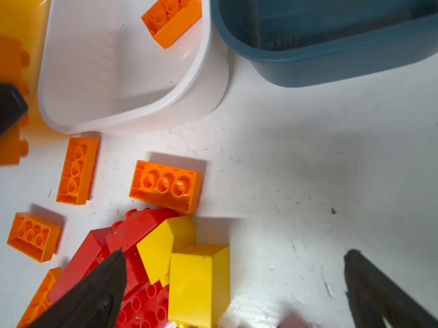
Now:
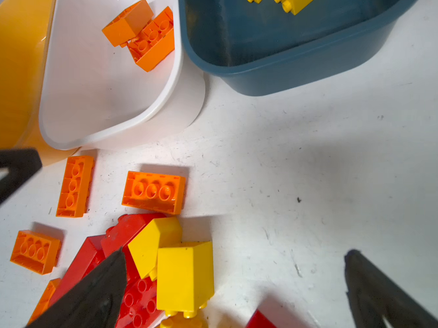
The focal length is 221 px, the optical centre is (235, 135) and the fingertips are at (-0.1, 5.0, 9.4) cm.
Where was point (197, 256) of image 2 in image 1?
[215, 267]
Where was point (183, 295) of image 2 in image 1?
[199, 308]
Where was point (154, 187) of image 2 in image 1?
[166, 181]
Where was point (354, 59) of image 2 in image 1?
[411, 55]
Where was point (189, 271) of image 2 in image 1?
[207, 283]
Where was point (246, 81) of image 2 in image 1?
[279, 69]
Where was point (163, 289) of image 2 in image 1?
[175, 298]
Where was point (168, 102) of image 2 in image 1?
[191, 88]
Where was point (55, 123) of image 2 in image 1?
[56, 101]
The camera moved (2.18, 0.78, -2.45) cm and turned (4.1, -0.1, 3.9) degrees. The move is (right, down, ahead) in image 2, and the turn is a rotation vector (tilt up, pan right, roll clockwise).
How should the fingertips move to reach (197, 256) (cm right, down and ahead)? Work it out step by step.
Match in image 1: (215, 267)
Lens distortion: small
Corrected for the turn = (215, 267) rotated by (-4.1, 0.1, -3.9) degrees = (224, 291)
Parallax in y = 291 - 256 = 35 px
Pixels from centre = 291 - 135 = 156 px
Depth = (focal length · move down - pixels from centre · move ahead) / parallax = (221 · 0.78 - 156 · (-2.45)) / 35 = (172.38 - (-382.2)) / 35 = 554.58 / 35 = 15.8 cm
Right of the camera ≈ -2.8 cm
Down from the camera ≈ 8.1 cm
Offset = (right, down, depth) - fingertips = (-2.8, 8.1, 15.8) - (-0.1, 5.0, 9.4) = (-2.7, 3.1, 6.4) cm
If I closed now, would that point be between the fingertips? no
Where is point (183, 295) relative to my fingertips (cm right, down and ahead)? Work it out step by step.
Match in image 1: (199, 308)
Lens distortion: small
Corrected for the turn = (199, 308) rotated by (-4.1, 0.1, -3.9) degrees = (210, 337)
Parallax in y = 337 - 295 = 42 px
Pixels from centre = 337 - 135 = 202 px
Depth = (focal length · move down - pixels from centre · move ahead) / parallax = (221 · 0.78 - 202 · (-2.45)) / 42 = (172.38 - (-494.9)) / 42 = 667.28 / 42 = 15.9 cm
Right of the camera ≈ -3.8 cm
Down from the camera ≈ 10.8 cm
Offset = (right, down, depth) - fingertips = (-3.8, 10.8, 15.9) - (-0.1, 5.0, 9.4) = (-3.7, 5.8, 6.5) cm
If I closed now, would that point be between the fingertips? no
